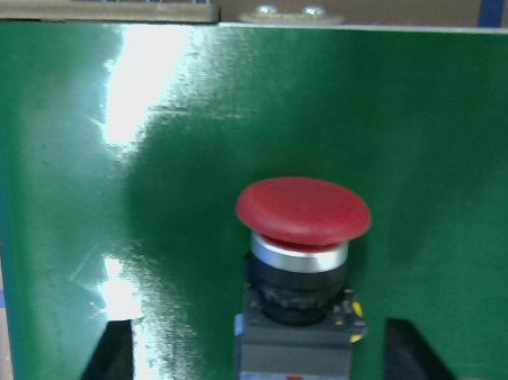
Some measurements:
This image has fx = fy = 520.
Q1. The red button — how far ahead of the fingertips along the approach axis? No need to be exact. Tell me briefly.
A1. Estimated 7 mm.

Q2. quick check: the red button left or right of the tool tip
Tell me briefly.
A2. Going by the photo, right.

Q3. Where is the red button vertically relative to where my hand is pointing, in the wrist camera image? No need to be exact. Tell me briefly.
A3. Target offset 38 mm up.

